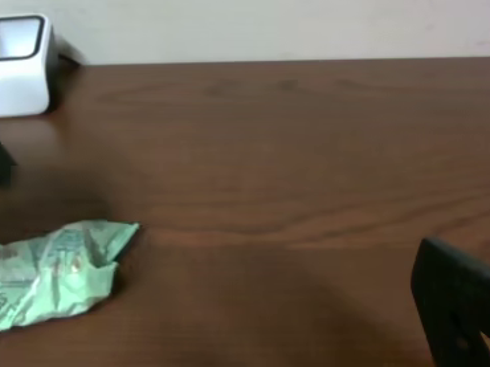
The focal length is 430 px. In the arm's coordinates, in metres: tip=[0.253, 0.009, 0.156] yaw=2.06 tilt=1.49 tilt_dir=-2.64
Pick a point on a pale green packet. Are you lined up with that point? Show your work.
Pale green packet: pixel (47, 274)
Spot straight below the gripper: below the image
Error right in the image ~ -0.095 m
Error up in the image ~ 0.117 m
Image right, in the arm's axes = (cos(yaw), sin(yaw)) = (cos(2.06), sin(2.06)) = (-0.470, 0.883)
Image up, in the arm's axes = (-sin(yaw), cos(yaw)) = (-0.883, -0.470)
Move = error right * image right + error up * image up = -0.095 * (-0.470, 0.883) + 0.117 * (-0.883, -0.470) = (-0.059, -0.139) m
Goal = tip + move = (0.253, 0.009) + (-0.059, -0.139) = (0.194, -0.130) m
Length of the move = sqrt((-0.059)**2 + (-0.139)**2) = 0.151 m
Lined up (within 0.02 m)? 0.151 >= 0.02, so no
